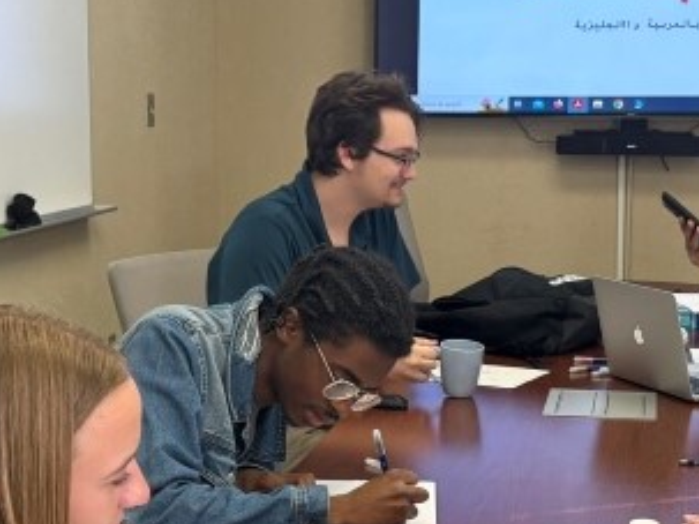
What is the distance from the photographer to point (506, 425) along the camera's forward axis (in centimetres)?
262

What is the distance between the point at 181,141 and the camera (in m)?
5.24

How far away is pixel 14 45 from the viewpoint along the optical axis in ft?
12.6

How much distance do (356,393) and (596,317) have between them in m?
1.33

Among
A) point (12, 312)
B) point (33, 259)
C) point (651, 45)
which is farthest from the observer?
point (651, 45)

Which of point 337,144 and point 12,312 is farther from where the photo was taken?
point 337,144

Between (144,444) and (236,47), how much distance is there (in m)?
3.83

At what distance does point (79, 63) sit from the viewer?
13.9 ft

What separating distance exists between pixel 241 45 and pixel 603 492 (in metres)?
3.69

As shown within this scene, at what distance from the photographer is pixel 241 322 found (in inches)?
81.8

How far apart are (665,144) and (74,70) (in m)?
2.16

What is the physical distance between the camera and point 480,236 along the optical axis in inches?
216

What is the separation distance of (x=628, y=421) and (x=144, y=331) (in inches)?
40.7

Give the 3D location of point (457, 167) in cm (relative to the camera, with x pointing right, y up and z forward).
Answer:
(40, 35, 548)

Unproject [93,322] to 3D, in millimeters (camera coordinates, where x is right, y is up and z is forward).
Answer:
(-770, -181, 4450)

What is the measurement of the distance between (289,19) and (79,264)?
1594mm

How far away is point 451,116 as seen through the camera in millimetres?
5387

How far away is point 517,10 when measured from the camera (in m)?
5.26

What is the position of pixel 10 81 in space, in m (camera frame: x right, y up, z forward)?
(-0.87, 0.46, 3.81)

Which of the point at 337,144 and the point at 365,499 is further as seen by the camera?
the point at 337,144

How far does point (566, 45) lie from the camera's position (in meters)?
5.25

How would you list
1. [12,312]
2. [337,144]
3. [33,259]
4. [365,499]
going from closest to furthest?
[12,312] < [365,499] < [337,144] < [33,259]

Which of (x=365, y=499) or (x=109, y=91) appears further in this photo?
(x=109, y=91)
